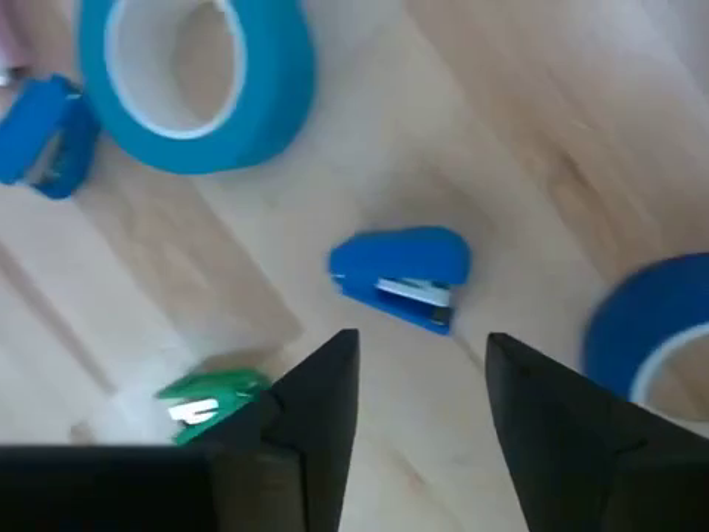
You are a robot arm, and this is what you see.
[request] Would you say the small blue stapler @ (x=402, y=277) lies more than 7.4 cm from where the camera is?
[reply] Yes
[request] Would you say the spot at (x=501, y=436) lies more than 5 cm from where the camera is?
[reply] Yes
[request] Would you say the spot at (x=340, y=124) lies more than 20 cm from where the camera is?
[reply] No
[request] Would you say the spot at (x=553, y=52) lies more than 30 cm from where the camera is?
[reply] No
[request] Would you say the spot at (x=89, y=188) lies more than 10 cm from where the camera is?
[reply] Yes
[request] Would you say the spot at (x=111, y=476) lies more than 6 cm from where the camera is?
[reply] No
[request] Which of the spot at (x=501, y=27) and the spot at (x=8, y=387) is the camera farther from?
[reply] The spot at (x=8, y=387)
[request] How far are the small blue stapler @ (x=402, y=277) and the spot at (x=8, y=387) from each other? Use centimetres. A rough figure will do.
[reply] 20 cm
